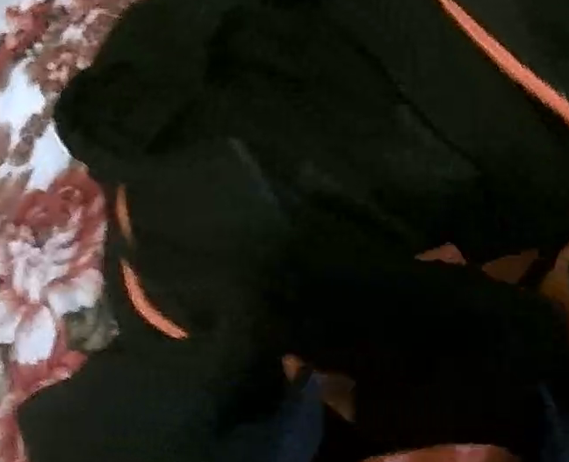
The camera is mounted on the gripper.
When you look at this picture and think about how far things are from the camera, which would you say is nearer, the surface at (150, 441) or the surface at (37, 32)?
the surface at (150, 441)
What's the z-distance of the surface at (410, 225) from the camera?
21.1 centimetres
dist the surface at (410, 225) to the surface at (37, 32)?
60.1 centimetres
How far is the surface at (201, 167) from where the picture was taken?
27.1 centimetres
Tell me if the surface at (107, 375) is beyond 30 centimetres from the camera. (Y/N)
N
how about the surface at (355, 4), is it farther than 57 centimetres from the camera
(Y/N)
N
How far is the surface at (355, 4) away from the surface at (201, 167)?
10.9 centimetres
